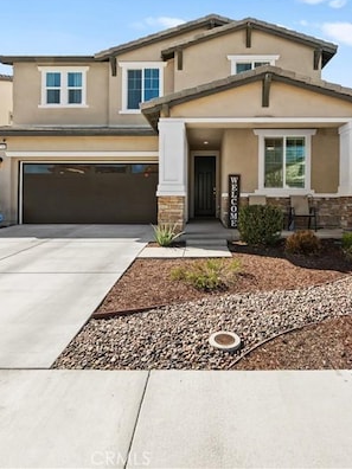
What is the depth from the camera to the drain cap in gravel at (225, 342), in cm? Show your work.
Edges: (208, 340), (242, 342)
Real span across the line of sight: about 35.7 cm
Apparent span = sqrt((242 - 208)^2 + (342 - 340)^2) = 34 px
Focal length: about 400 px
Distance from the camera = focal length * real span / apparent span = 400 * 35.7 / 34 = 420.0 cm
